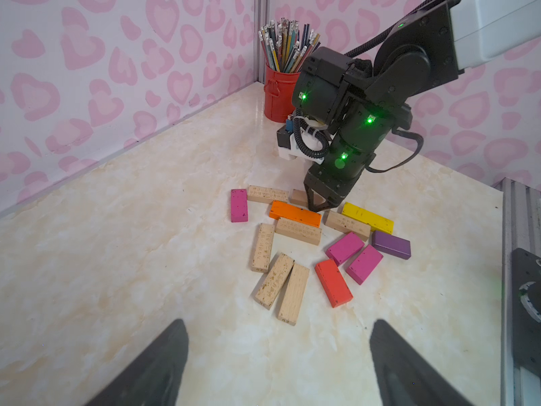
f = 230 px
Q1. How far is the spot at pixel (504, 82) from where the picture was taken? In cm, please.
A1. 43.5 centimetres

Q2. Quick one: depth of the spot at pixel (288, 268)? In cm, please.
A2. 33.5 centimetres

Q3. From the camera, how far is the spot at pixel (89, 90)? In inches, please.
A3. 16.5 inches

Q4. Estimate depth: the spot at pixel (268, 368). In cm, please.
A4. 27.3 centimetres

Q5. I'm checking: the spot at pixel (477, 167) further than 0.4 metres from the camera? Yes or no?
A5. yes

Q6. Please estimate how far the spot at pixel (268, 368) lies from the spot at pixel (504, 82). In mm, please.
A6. 648 millimetres

